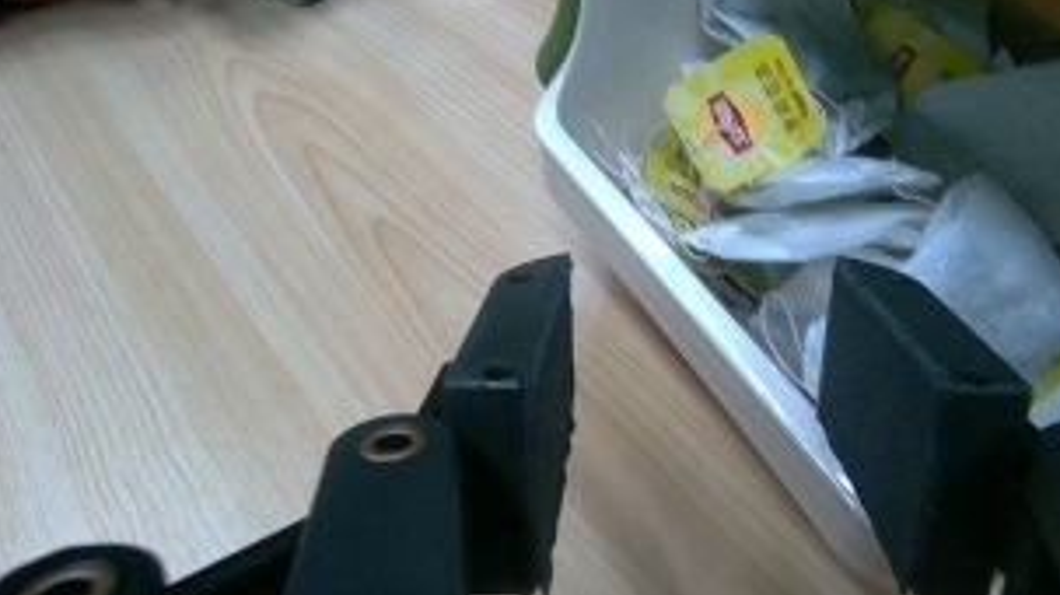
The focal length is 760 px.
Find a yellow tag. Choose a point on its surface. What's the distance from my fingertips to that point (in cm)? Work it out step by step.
Where the fingertips would meet: at (685, 330), depth ≈ 11.2 cm
Yellow tag: at (746, 120), depth ≈ 17.3 cm
Forward = object depth - fingertip depth = 17.3 - 11.2 = 6.1 cm
Right of the fingertips ≈ 1.9 cm
Down from the fingertips ≈ -4.4 cm
Straight-line distance = √(forward² + right² + down²) = √(6.1² + 1.9² + (-4.4)²) = 7.8 cm
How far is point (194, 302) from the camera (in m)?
0.220
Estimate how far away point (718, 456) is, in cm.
18.8
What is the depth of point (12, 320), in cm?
21.7
